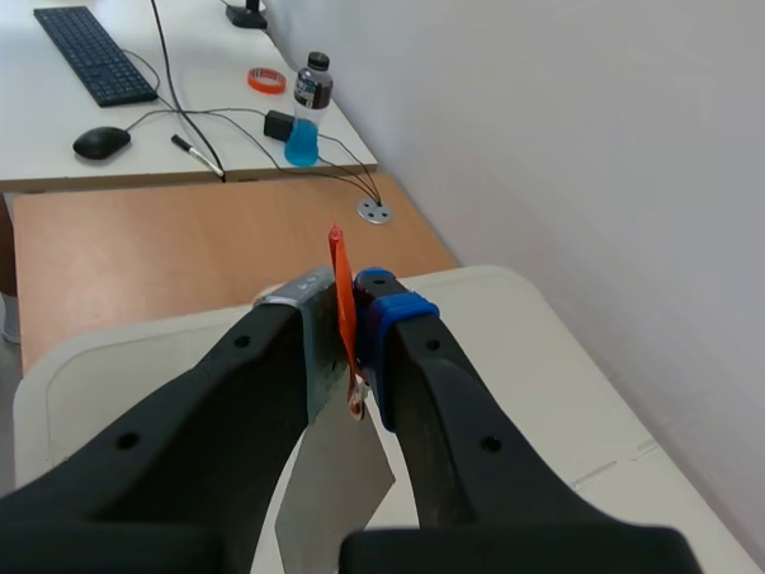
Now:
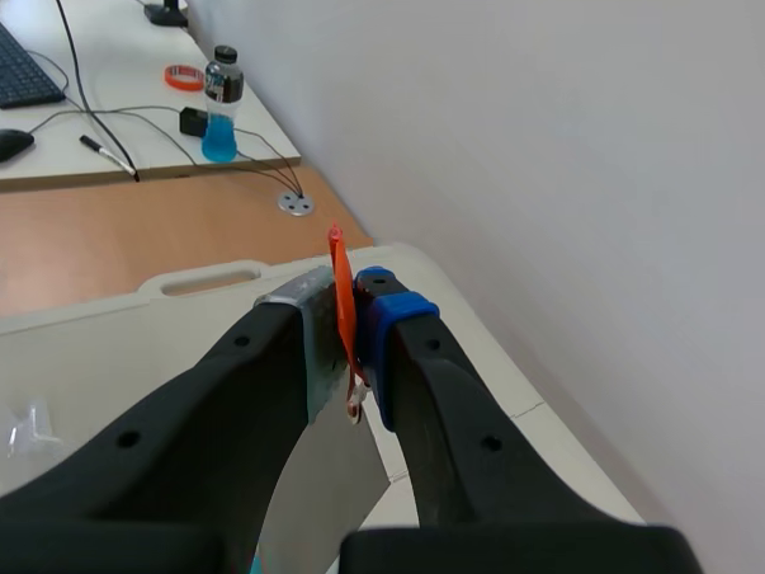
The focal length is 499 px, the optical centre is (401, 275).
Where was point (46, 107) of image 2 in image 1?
[140, 106]
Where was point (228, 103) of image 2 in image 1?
[317, 109]
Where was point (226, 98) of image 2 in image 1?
[315, 104]
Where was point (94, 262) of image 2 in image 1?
[187, 262]
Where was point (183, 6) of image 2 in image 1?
[262, 8]
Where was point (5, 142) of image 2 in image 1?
[106, 140]
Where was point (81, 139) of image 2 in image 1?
[173, 138]
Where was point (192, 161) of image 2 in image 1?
[275, 165]
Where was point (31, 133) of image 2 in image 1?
[127, 132]
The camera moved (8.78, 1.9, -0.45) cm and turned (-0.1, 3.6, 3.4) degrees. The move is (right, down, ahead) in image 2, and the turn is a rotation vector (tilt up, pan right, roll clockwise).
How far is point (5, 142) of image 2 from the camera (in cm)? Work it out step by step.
In image 1: (106, 140)
Lens distortion: too large to triangulate
Depth ≈ 81.9 cm
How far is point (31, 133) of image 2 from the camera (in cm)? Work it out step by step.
In image 1: (127, 132)
Lens distortion: too large to triangulate
Depth ≈ 87.7 cm
